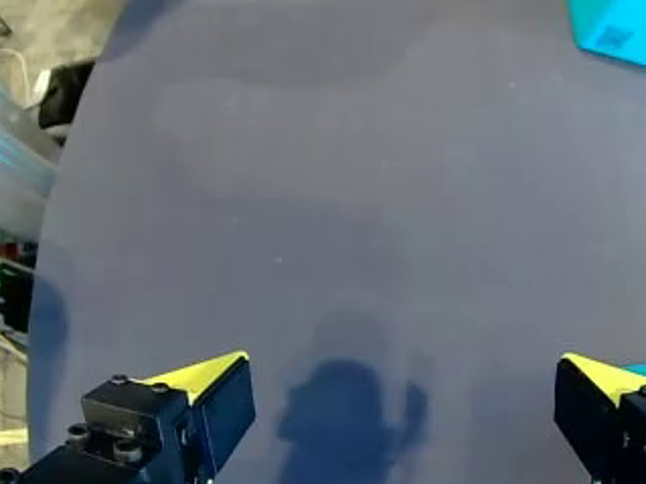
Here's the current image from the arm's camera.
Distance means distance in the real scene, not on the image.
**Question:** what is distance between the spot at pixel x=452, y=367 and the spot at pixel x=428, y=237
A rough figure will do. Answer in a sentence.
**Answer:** The actual distance between the spot at pixel x=452, y=367 and the spot at pixel x=428, y=237 is close to 129 mm.

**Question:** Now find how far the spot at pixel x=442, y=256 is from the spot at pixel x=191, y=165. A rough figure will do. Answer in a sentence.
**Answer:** The distance separating the spot at pixel x=191, y=165 and the spot at pixel x=442, y=256 is roughly 281 mm.

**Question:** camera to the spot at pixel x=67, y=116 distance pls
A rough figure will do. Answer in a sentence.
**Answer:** From the viewpoint of this photo, the spot at pixel x=67, y=116 is 953 mm away.

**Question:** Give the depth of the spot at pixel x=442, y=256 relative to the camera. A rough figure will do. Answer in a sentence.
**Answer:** The range from the camera to the spot at pixel x=442, y=256 is 404 mm.

